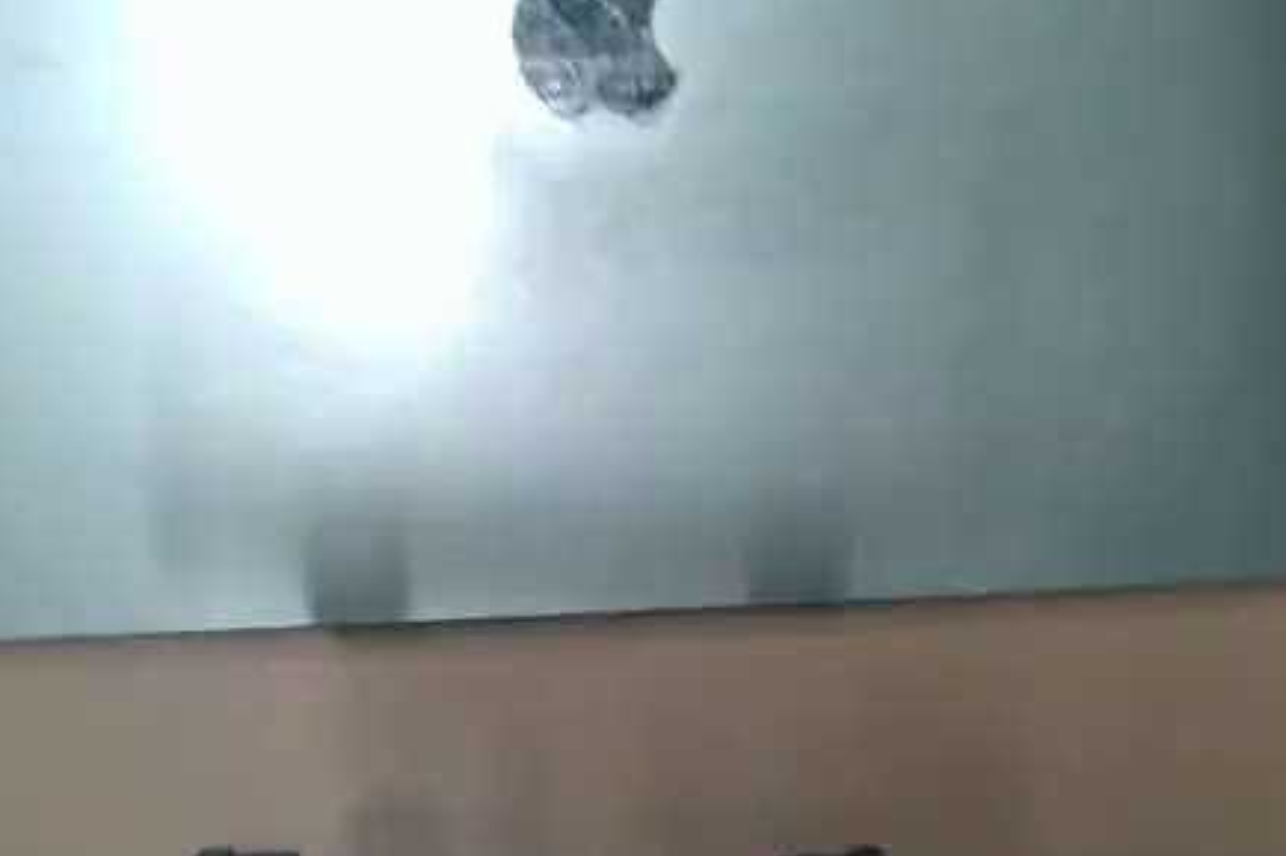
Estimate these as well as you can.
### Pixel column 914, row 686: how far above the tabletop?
about 0 millimeters

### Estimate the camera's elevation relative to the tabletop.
about 222 millimeters

